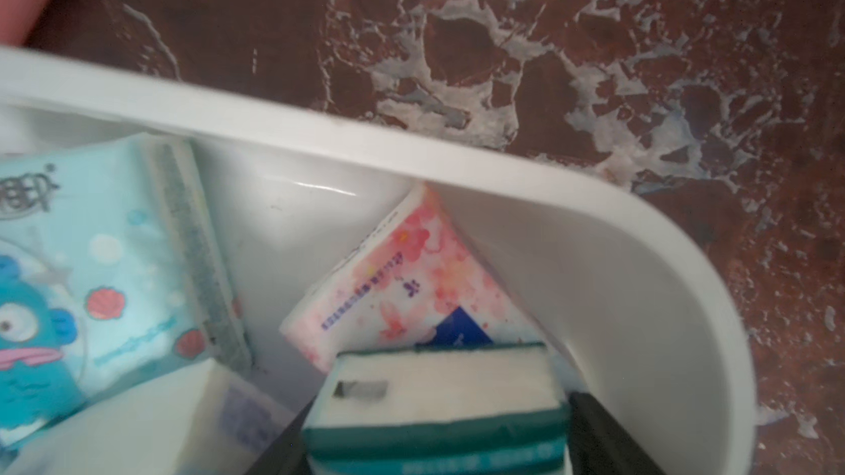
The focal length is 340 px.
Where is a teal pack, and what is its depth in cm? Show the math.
Location: (431, 465)
Edge pixels: (303, 434), (566, 434)
Size in pixels = 566 − 303 = 263 px
Physical size ≈ 5.0 cm
Distance = focal length × physical size ÷ size in pixels = 340 × 5.0 ÷ 263 = 6.5 cm
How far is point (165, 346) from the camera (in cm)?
8.7
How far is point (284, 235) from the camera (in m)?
0.11
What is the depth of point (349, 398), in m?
0.07
